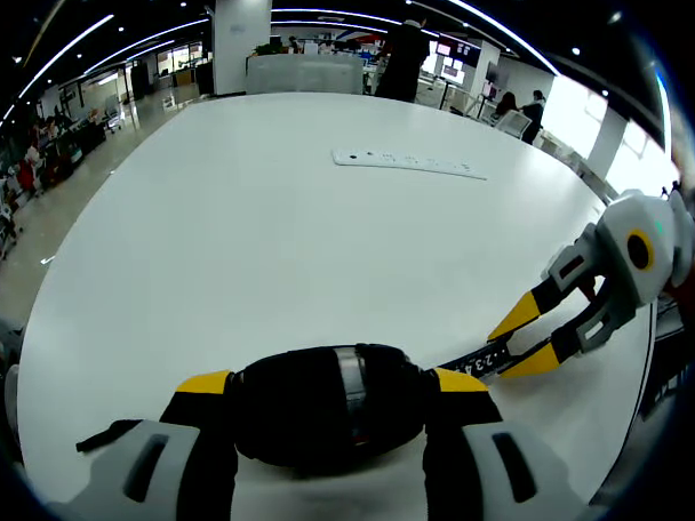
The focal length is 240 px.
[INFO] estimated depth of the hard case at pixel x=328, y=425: 0.063 m.
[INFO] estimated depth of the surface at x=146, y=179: 0.275 m.
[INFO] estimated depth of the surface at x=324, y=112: 0.529 m.
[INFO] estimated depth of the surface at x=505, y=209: 0.340 m.
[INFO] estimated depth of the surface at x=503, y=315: 0.199 m.
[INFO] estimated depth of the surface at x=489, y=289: 0.219 m.
